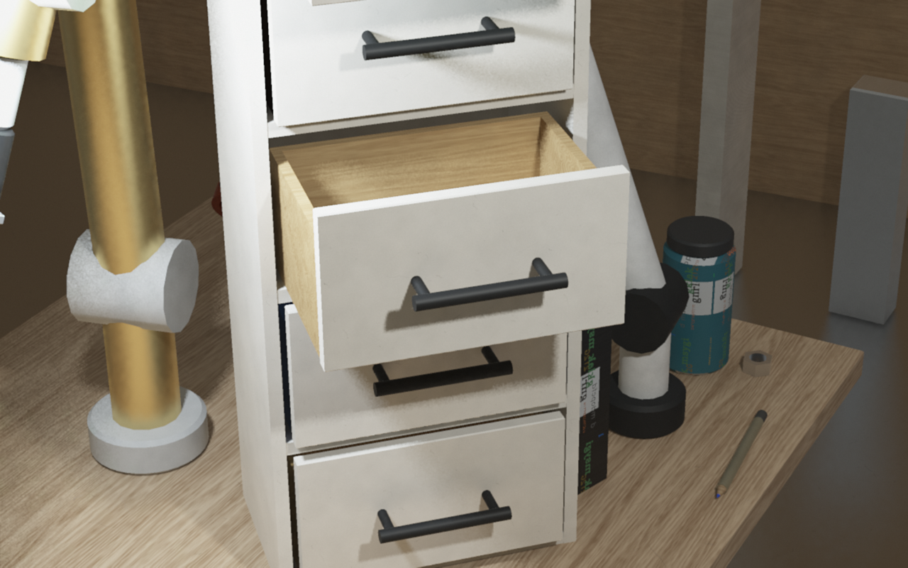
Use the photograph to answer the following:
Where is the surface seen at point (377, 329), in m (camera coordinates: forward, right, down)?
(1.319, -0.052, 0.031)

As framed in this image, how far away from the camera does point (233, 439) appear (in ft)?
5.783

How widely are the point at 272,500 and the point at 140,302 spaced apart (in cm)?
22.4

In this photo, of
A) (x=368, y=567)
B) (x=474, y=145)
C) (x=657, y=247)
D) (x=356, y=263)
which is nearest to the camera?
(x=356, y=263)

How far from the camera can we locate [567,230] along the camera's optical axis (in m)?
1.328

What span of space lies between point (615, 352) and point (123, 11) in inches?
24.59

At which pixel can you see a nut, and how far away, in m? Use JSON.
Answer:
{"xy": [757, 363], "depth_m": 1.845}

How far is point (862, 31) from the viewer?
4.067 meters

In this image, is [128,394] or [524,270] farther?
[128,394]

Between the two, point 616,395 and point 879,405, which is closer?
point 616,395

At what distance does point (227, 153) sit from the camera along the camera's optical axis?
148.5 cm

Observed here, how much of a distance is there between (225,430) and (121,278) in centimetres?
20.9

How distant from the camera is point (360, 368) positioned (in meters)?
1.466

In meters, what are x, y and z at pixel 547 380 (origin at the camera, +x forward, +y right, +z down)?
(1.523, 0.074, 0.075)

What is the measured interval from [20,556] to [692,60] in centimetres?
288.5

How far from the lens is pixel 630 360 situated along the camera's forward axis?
1.737 meters

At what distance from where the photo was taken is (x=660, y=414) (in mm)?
1742

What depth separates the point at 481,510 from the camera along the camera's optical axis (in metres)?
1.562
